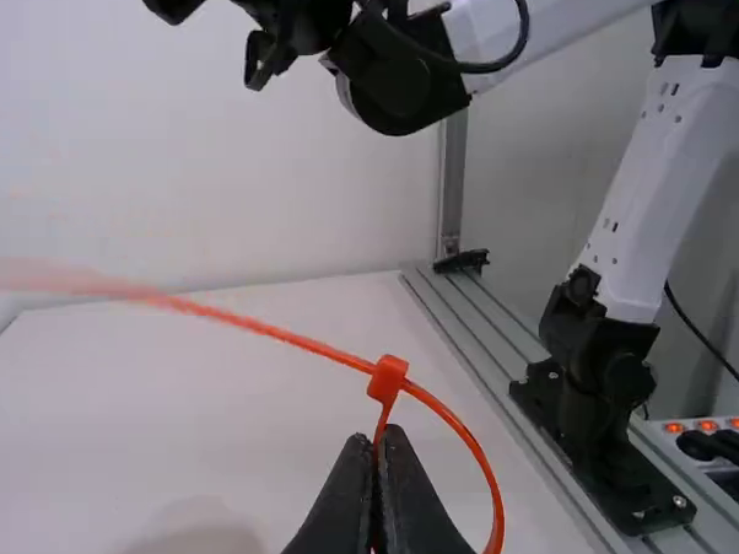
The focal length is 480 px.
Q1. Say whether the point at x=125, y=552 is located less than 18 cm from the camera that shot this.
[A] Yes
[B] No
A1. [B] No

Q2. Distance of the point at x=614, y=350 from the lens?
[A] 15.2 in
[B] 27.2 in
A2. [A] 15.2 in

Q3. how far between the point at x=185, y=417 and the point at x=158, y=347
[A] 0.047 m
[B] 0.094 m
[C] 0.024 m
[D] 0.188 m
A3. [D] 0.188 m

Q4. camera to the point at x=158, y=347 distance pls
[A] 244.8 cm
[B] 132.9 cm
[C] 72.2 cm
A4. [C] 72.2 cm

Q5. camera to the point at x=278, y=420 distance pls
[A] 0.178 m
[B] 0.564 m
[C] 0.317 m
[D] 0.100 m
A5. [B] 0.564 m

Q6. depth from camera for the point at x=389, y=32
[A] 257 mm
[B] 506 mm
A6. [A] 257 mm

